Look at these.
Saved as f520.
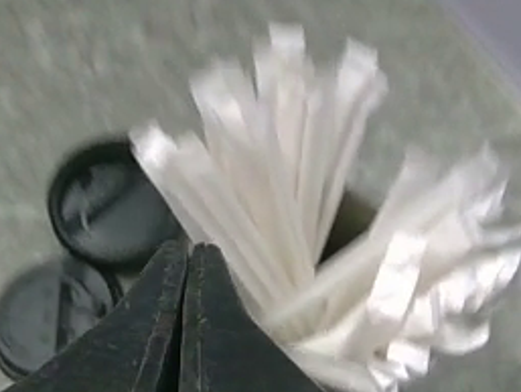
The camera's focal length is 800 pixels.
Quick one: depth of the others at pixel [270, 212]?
~36cm
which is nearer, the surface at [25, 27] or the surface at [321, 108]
the surface at [321, 108]
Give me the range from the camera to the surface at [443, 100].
~61cm
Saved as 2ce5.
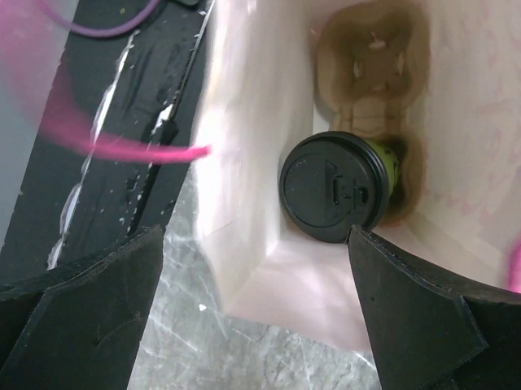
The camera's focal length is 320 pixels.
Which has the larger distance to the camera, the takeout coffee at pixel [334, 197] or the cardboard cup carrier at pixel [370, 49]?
the cardboard cup carrier
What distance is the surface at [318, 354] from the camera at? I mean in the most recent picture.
~44cm
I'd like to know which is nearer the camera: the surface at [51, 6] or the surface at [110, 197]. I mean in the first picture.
the surface at [110, 197]
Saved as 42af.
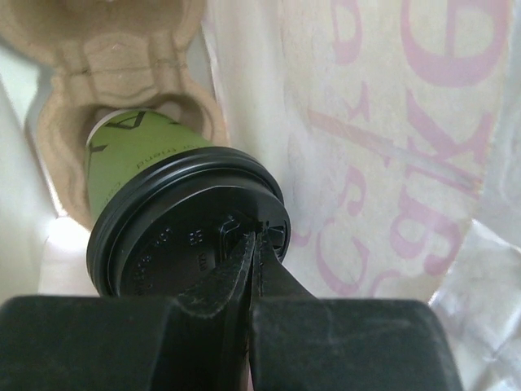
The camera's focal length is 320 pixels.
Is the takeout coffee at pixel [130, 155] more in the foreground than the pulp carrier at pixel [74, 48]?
yes
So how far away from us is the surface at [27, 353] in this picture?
~3cm
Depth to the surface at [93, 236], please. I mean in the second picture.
~35cm
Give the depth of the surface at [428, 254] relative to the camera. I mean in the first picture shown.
~30cm
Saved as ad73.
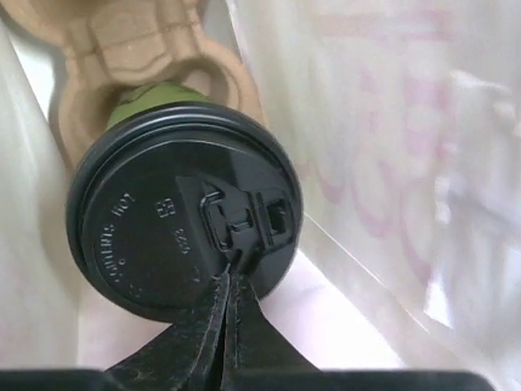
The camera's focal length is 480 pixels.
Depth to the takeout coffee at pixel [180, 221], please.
~17cm
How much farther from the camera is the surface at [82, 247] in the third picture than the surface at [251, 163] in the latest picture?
8cm
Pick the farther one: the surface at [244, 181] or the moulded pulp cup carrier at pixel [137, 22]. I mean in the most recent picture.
the moulded pulp cup carrier at pixel [137, 22]
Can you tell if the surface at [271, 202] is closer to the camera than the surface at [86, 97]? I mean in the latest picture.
yes
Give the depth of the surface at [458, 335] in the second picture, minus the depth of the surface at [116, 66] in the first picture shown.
-56cm
